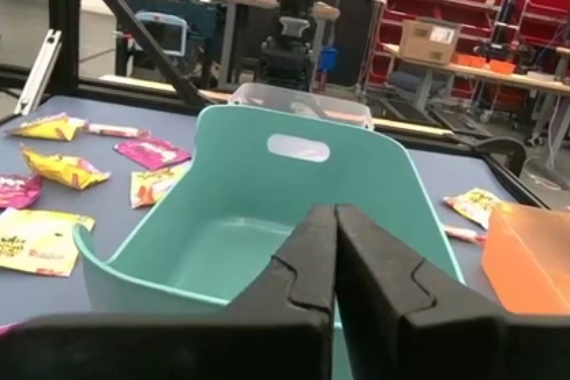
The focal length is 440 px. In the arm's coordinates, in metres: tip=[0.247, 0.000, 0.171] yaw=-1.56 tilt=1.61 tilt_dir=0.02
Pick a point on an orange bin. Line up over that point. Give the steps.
Orange bin: pixel (566, 266)
Spot straight below the gripper: below the picture
Error right in the picture ≈ 0.296 m
Error up in the picture ≈ 0.294 m
Picture right, in the arm's axes = (cos(yaw), sin(yaw)) = (cos(-1.56), sin(-1.56)) = (0.011, -1.000)
Picture up, in the arm's axes = (-sin(yaw), cos(yaw)) = (1.000, 0.011)
Move = error right * picture right + error up * picture up = 0.296 * (0.011, -1.000) + 0.294 * (1.000, 0.011) = (0.297, -0.293) m
New position = tip + move = (0.247, 0.000) + (0.297, -0.293) = (0.544, -0.293) m
Distance to move = sqrt(0.297^2 + (-0.293)^2) = 0.417 m
Lined up to begin with (within 0.02 m)? 0.417 >= 0.02, so no
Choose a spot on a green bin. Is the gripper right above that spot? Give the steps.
Green bin: pixel (281, 162)
Spot straight below the gripper: below the picture
Error right in the picture ≈ -0.010 m
Error up in the picture ≈ 0.302 m
Picture right, in the arm's axes = (cos(yaw), sin(yaw)) = (cos(-1.56), sin(-1.56)) = (0.011, -1.000)
Picture up, in the arm's axes = (-sin(yaw), cos(yaw)) = (1.000, 0.011)
Move = error right * picture right + error up * picture up = -0.010 * (0.011, -1.000) + 0.302 * (1.000, 0.011) = (0.302, 0.013) m
New position = tip + move = (0.247, 0.000) + (0.302, 0.013) = (0.549, 0.013) m
Distance to move = sqrt(0.302^2 + 0.013^2) = 0.302 m
Lined up (within 0.02 m)? 0.302 >= 0.02, so no
